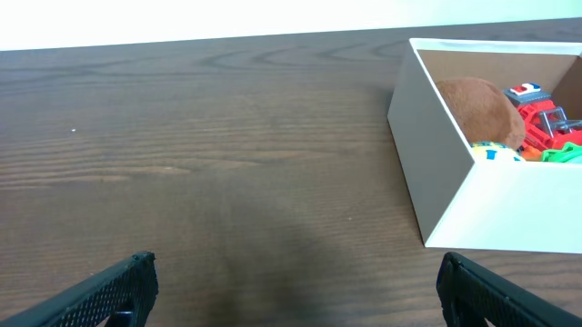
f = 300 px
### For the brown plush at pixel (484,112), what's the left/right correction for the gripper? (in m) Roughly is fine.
right: 0.16

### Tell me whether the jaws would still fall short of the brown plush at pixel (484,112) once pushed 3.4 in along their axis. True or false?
true

